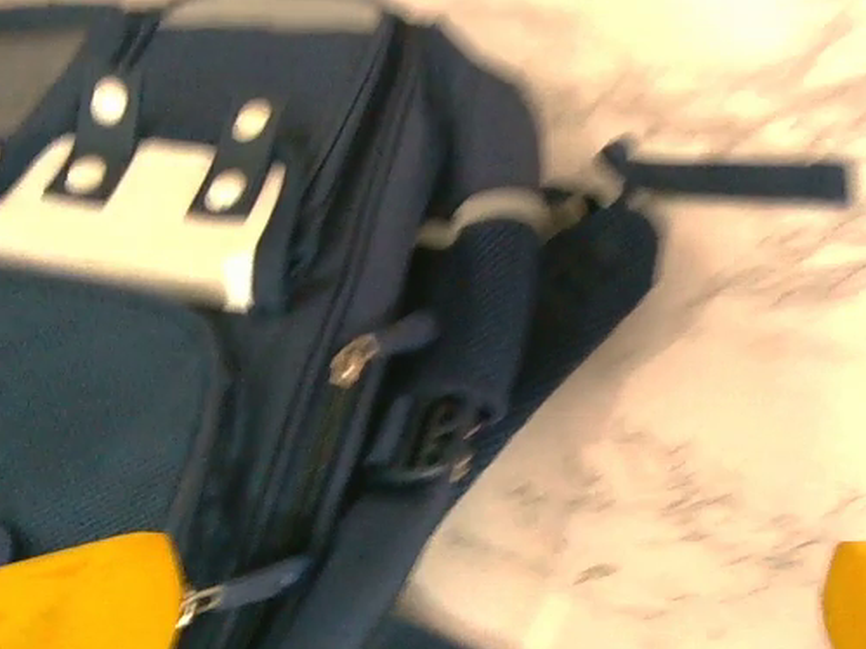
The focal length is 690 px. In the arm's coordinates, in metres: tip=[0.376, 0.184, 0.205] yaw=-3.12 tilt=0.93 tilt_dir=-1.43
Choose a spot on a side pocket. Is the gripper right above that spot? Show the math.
Side pocket: pixel (472, 323)
Where the gripper would land: (579, 640)
Offset right in the image ≈ -0.031 m
Offset up in the image ≈ 0.104 m
Image right, in the arm's axes = (cos(yaw), sin(yaw)) = (cos(-3.12), sin(-3.12)) = (-1.000, -0.022)
Image up, in the arm's axes = (-sin(yaw), cos(yaw)) = (0.022, -1.000)
Move = offset right * image right + offset up * image up = -0.031 * (-1.000, -0.022) + 0.104 * (0.022, -1.000) = (0.033, -0.103) m
Goal = tip + move = (0.376, 0.184) + (0.033, -0.103) = (0.409, 0.081) m
Distance to move = sqrt(0.033^2 + (-0.103)^2) = 0.108 m
Lined up (within 0.02 m)? 0.108 >= 0.02, so no
